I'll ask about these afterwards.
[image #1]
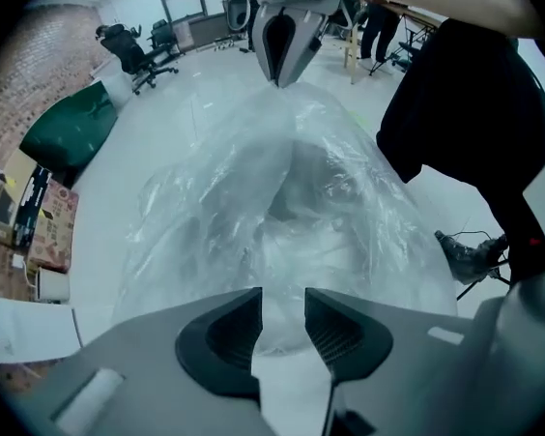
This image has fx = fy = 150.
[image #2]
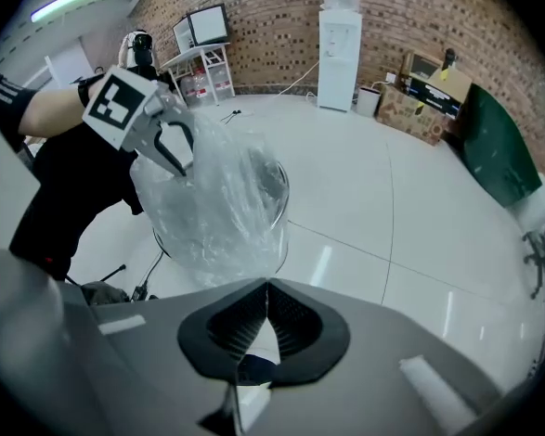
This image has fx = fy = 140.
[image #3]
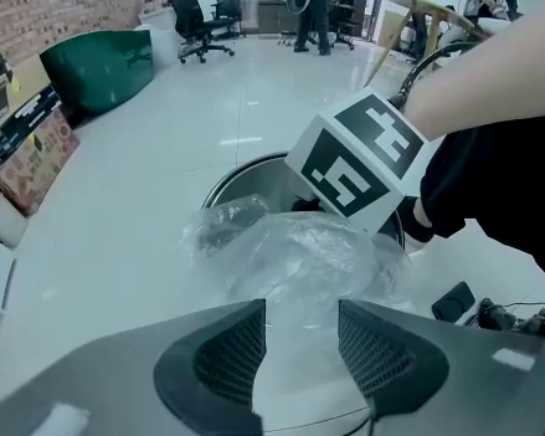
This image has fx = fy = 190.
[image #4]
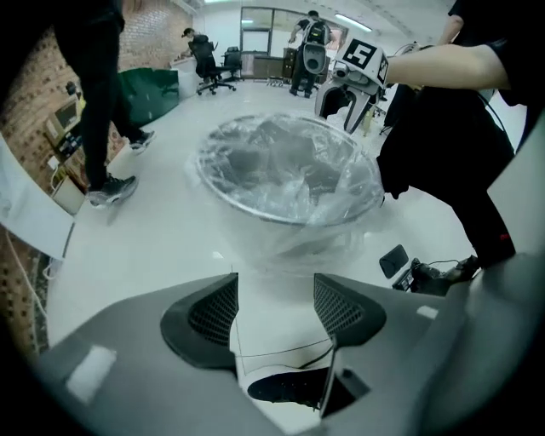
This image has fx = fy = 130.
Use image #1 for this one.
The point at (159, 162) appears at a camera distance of 61.1 centimeters.
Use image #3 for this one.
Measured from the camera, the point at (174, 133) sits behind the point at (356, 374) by 80.6 centimeters.
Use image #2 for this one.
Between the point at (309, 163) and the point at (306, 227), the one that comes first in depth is the point at (306, 227).
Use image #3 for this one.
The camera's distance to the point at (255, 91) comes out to 113.4 centimeters.
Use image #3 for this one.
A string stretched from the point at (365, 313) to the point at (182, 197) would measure 68.2 centimeters.
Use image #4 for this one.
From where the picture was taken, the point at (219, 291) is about 6.2 centimeters away.
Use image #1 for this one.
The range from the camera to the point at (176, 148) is 63.2 centimeters.
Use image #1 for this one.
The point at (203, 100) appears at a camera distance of 80.3 centimeters.
